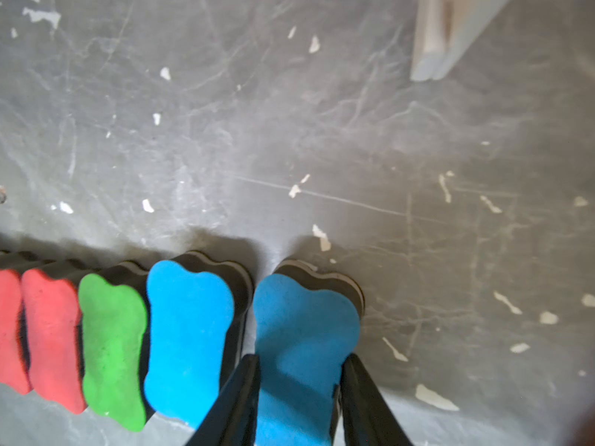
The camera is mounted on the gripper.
<question>I'd like to know the distance between the blue eraser located at (304, 339) and point (80, 211). In inches, please. Leave out the unit.</question>
<answer>5.4</answer>
<question>Give me the depth of point (144, 362). In inches, please. Leave out the unit.</question>
<answer>4.6</answer>
<question>Compute the depth of the blue eraser located at (304, 339) in camera coordinates. In inches, please. Leave out the unit.</question>
<answer>3.4</answer>
<question>farther from camera: point (41, 104) or point (372, 40)?</question>
<answer>point (41, 104)</answer>
<question>What's the straight distance from point (41, 104) over to point (554, 194) (inches)? Leave out the unit.</question>
<answer>9.0</answer>
<question>How far from the camera would you say point (423, 215) is (inches)? Leave out the unit.</question>
<answer>3.7</answer>
